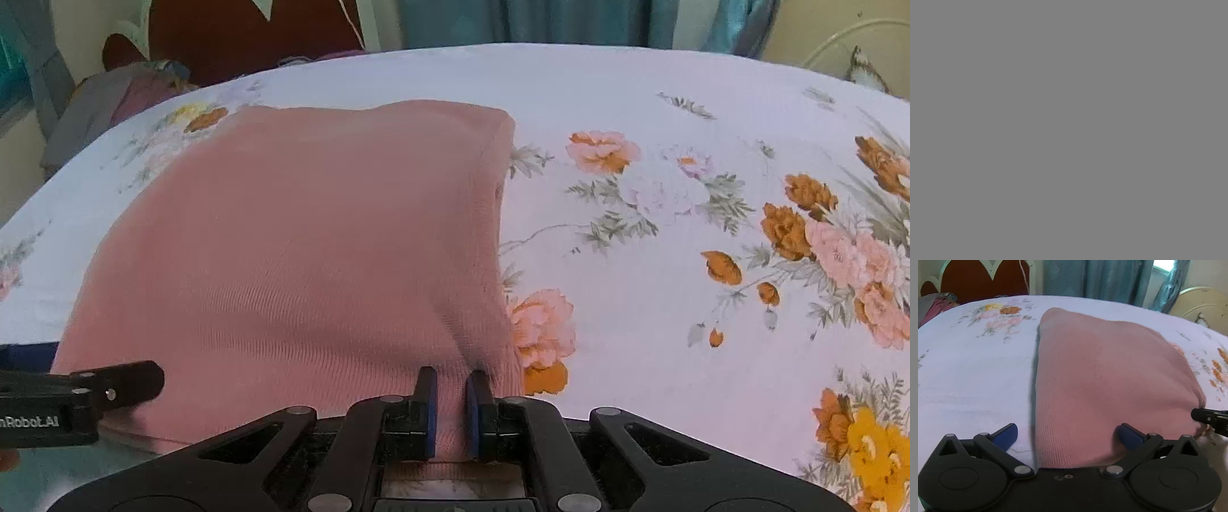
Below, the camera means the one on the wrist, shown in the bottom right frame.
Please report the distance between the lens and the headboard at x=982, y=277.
957 millimetres.
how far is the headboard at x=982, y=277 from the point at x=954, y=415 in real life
1442 millimetres.
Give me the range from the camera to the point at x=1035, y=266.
992 millimetres.
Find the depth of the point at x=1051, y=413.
137 millimetres.
